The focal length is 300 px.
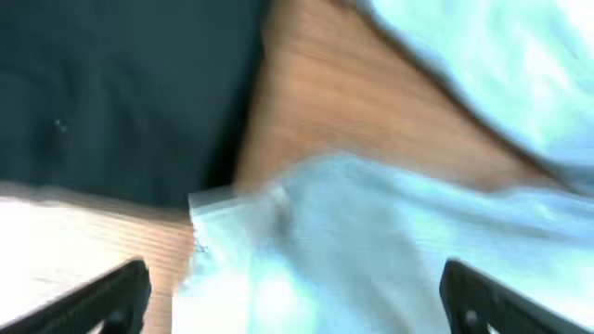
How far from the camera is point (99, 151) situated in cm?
11.5

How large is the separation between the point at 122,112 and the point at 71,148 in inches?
0.93

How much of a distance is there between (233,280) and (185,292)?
24 millimetres

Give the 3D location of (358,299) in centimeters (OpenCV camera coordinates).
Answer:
(3.5, 7.5, 17.2)

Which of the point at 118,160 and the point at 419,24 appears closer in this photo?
the point at 118,160

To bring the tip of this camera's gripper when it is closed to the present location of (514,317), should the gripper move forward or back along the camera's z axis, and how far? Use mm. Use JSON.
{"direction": "back", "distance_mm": 31}

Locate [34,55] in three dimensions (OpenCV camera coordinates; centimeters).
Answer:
(-9.5, -4.0, 10.7)

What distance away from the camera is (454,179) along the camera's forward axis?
196 mm

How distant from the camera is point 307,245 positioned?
165 millimetres

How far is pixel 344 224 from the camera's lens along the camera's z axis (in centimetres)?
17.2

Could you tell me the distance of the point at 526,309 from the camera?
0.06 metres

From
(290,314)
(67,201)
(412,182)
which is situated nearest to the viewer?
(67,201)

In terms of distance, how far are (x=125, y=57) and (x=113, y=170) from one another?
1.71 inches

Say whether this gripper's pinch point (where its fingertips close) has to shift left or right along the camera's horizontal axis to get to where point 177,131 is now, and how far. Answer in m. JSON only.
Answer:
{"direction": "left", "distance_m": 0.045}

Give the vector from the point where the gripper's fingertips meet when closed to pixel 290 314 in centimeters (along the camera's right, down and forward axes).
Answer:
(-0.3, 4.5, 6.5)

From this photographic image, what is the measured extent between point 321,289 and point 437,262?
0.08 meters

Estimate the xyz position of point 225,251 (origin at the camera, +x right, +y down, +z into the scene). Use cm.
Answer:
(-3.7, 4.3, 15.2)

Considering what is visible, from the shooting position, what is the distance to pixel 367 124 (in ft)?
0.59

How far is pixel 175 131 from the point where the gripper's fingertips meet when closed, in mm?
69

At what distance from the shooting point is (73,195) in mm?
119

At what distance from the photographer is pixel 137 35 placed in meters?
0.11

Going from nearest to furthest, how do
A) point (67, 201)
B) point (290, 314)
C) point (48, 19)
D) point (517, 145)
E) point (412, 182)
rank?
point (48, 19)
point (67, 201)
point (290, 314)
point (412, 182)
point (517, 145)

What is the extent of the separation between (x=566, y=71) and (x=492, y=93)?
7.2cm

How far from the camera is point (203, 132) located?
117mm

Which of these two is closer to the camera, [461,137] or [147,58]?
[147,58]
